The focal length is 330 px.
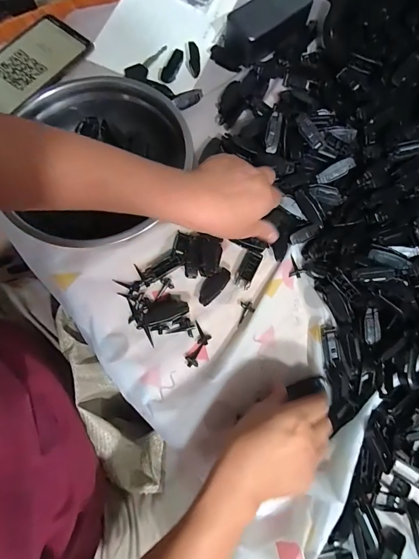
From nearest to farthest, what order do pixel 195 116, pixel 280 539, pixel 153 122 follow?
pixel 280 539
pixel 153 122
pixel 195 116

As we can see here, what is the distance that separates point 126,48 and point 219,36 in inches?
5.24

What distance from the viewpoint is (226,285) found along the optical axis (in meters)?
0.405

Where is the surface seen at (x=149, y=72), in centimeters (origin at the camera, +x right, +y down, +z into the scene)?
(-7.6, -28.4, 46.0)

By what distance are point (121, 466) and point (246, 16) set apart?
60.2 cm

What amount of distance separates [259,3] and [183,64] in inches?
5.28

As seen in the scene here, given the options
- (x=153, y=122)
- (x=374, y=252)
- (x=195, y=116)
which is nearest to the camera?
(x=374, y=252)

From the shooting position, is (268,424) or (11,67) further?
(11,67)

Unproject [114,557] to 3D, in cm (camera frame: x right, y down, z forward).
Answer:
(-10.6, 32.5, 41.5)

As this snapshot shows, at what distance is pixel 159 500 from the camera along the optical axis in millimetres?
441

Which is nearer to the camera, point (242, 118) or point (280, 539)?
point (280, 539)

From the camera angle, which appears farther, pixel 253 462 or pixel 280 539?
pixel 280 539

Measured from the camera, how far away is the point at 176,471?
441 mm

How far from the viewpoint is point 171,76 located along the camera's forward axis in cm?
45.6

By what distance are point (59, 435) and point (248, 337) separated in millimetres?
223

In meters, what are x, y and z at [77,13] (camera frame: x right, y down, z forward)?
(-0.173, -0.362, 0.468)

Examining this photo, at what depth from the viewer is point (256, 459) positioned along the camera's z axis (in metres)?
0.284

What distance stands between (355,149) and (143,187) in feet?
0.915

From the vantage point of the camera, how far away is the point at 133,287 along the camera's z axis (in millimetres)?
398

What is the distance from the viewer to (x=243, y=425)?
303mm

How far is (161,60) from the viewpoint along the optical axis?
0.461 meters

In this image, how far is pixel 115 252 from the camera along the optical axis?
0.402 metres

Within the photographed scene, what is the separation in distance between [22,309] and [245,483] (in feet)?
1.217
